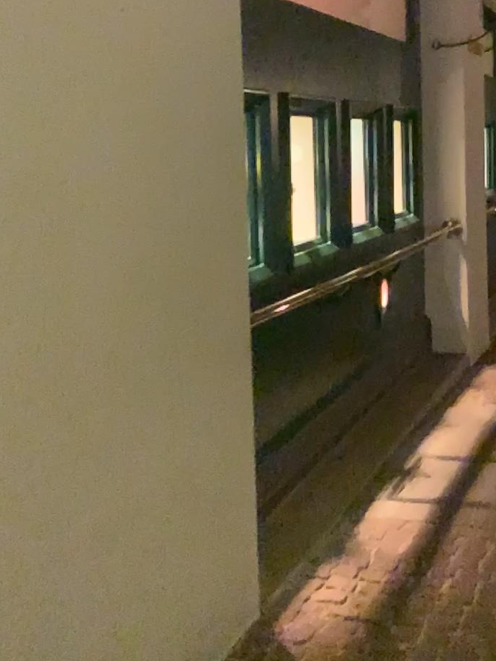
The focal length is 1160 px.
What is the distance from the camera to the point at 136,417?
2.97m

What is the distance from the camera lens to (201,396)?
3404 mm

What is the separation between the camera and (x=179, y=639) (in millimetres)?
3271

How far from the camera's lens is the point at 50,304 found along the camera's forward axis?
2553 millimetres

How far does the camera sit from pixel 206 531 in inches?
137

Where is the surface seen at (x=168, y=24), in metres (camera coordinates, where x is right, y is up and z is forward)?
(-0.22, 0.83, 3.11)

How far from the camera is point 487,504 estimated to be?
4.77 meters

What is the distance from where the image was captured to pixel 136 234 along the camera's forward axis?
116 inches

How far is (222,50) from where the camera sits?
11.4 ft

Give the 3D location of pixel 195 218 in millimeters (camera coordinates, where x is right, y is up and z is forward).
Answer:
(-151, 325, 3363)

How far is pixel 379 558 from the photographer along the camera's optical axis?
429cm
